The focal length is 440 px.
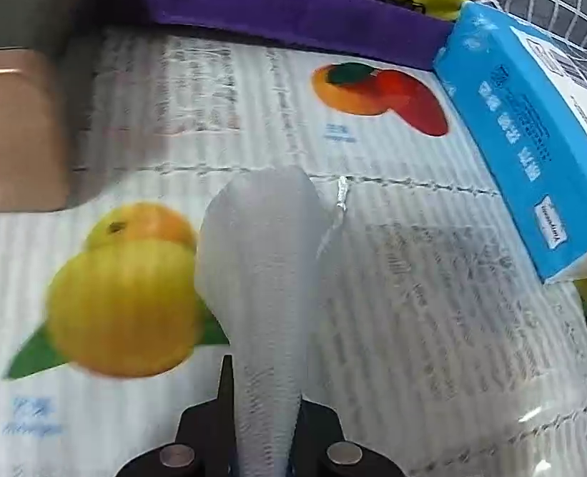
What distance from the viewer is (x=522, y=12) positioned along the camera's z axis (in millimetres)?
379

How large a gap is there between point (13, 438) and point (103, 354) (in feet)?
0.124

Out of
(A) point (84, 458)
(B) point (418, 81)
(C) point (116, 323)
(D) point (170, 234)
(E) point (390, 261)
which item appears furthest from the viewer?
(B) point (418, 81)

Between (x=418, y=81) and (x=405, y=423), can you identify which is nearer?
(x=405, y=423)

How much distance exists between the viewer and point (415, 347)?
15.1cm

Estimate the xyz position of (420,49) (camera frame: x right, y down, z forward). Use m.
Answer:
(0.080, -0.116, 0.247)

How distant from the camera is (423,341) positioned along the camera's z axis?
6.04 inches

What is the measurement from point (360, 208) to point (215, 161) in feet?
0.202

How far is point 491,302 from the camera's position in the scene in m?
0.174

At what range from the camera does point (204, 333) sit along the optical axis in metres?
0.131

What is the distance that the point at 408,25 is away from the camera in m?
0.232

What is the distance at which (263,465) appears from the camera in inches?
2.97

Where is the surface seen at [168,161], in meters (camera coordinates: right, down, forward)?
(-0.048, -0.030, 0.164)

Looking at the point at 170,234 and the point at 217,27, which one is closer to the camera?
the point at 170,234

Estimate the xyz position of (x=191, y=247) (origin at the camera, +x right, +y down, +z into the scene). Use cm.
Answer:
(-3.5, 0.3, 14.6)

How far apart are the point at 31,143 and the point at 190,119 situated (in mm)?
80

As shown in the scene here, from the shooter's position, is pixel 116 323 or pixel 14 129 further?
pixel 116 323

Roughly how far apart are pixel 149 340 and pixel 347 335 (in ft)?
0.214

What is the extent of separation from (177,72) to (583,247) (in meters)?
0.201

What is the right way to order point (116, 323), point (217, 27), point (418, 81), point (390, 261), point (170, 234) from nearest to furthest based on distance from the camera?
point (116, 323) → point (170, 234) → point (390, 261) → point (217, 27) → point (418, 81)

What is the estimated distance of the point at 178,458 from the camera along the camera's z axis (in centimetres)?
6.9

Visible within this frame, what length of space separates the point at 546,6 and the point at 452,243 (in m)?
0.391

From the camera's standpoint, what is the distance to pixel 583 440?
0.497 ft
